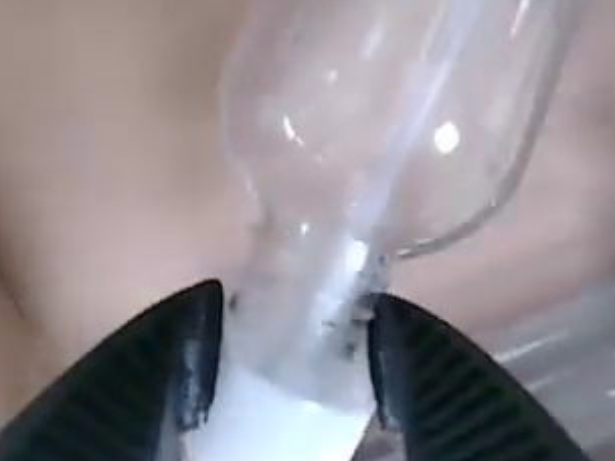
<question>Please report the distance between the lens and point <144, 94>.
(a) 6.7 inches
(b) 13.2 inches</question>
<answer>a</answer>
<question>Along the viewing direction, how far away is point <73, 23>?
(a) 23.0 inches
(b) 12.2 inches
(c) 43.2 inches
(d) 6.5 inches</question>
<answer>d</answer>
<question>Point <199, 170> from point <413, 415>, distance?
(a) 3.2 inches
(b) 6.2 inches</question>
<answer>a</answer>
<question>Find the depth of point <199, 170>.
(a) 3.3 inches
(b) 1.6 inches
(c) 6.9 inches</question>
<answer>c</answer>
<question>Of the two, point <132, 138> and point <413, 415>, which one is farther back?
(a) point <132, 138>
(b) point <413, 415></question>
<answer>a</answer>
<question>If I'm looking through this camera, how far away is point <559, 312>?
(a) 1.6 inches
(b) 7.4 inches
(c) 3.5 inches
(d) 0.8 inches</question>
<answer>b</answer>
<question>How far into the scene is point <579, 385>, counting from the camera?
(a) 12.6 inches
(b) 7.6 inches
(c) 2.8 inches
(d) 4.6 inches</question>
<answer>b</answer>
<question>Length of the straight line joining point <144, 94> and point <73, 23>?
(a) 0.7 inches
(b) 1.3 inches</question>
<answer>a</answer>
